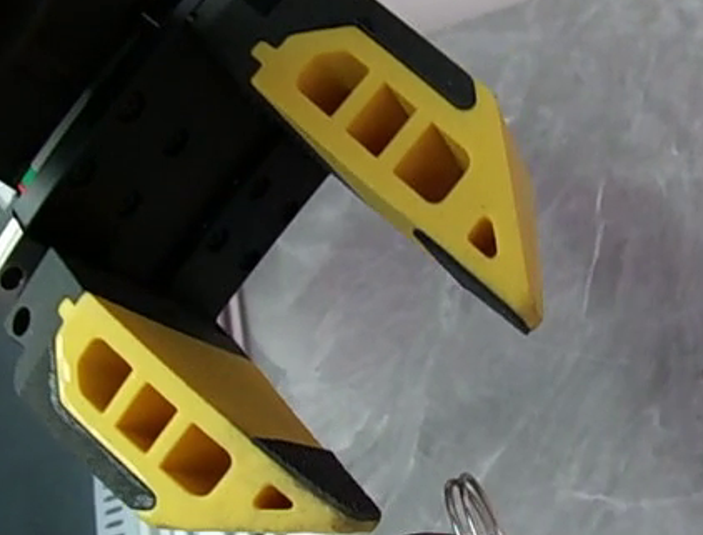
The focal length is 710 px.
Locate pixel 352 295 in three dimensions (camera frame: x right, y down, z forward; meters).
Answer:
(0.001, 0.021, 0.524)

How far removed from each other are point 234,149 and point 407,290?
0.362 metres

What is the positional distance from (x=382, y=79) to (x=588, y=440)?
0.343m

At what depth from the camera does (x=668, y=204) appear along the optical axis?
1.581 feet

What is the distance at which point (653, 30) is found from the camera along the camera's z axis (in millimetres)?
602

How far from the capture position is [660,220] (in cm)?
47.5

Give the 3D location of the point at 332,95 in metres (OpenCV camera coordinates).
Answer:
(-0.004, -0.031, 0.126)

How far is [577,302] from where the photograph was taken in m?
0.459

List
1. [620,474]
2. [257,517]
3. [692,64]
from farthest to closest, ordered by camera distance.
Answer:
[692,64], [620,474], [257,517]

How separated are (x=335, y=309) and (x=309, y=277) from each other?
0.136 ft

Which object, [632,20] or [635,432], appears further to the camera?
[632,20]

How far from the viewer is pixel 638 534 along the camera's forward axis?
14.00 inches

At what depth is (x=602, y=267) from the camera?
46.9 cm

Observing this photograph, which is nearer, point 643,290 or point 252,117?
point 252,117

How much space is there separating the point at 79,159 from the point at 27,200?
0.62 inches

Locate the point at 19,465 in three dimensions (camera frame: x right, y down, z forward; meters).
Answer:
(-0.288, 0.163, 0.525)

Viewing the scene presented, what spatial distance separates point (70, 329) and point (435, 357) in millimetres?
369

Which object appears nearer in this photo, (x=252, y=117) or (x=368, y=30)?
(x=368, y=30)

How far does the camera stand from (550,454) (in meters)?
0.403

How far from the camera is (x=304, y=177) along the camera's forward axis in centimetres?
16.9

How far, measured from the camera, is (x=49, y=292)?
12.7cm

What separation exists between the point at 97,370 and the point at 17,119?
0.064m

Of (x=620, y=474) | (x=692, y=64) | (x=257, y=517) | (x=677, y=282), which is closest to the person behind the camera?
(x=257, y=517)
